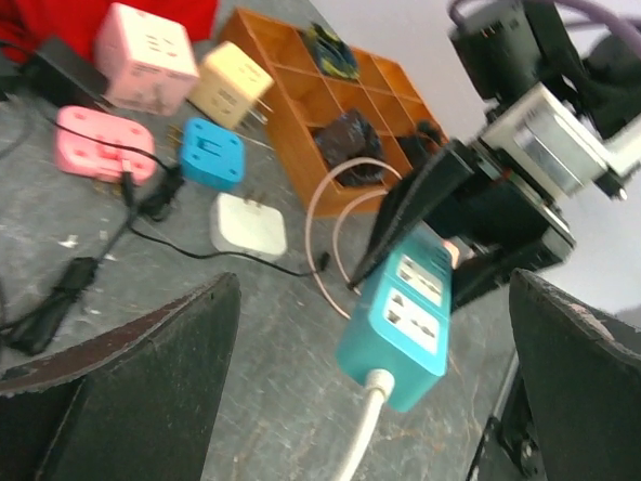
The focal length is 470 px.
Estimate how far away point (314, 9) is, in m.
0.81
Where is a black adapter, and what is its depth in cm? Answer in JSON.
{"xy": [66, 80], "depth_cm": 33.8}
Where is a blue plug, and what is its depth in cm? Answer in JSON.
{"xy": [213, 145], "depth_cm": 42.7}
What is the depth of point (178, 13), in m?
0.45
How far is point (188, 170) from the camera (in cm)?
40.1
